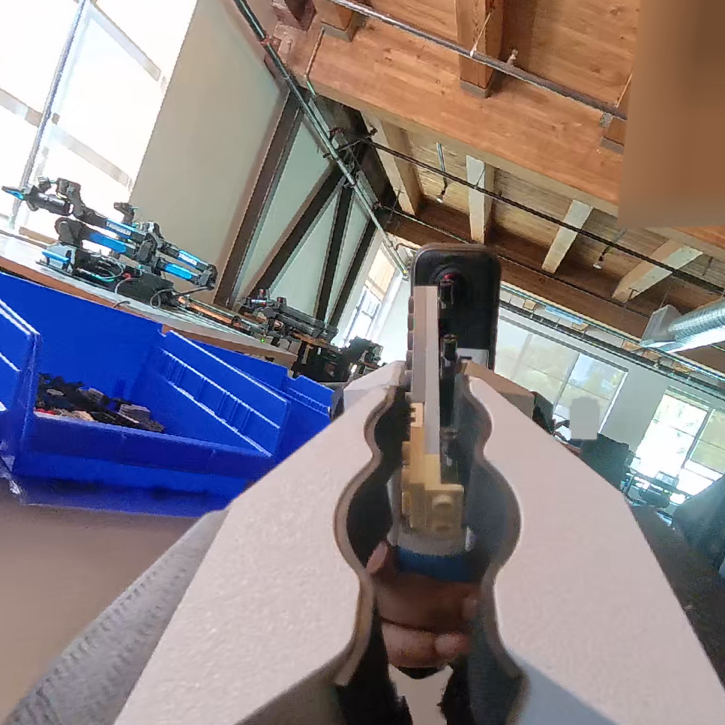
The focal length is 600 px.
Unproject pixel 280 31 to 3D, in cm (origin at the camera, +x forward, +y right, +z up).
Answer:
(552.5, -62.0, 261.4)

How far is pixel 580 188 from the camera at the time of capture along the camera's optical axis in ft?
16.275

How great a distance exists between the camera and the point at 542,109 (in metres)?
5.088

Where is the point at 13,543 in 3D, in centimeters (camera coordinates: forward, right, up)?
(35.8, -19.9, -10.9)

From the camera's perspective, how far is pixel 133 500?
48.1 centimetres

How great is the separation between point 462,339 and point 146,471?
308 millimetres

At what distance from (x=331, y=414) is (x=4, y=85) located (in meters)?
4.049

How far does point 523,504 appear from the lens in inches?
3.57

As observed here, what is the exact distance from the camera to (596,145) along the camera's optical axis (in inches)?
195.67

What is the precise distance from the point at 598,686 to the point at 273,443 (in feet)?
1.708

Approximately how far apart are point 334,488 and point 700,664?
0.058m

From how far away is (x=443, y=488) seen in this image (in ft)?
0.402

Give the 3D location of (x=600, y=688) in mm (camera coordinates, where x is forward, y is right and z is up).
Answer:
(61, 27, -37)

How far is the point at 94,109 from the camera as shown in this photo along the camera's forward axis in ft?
13.644

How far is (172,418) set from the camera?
2.258ft

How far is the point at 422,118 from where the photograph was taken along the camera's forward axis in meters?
5.310

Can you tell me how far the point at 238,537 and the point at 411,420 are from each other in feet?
0.187
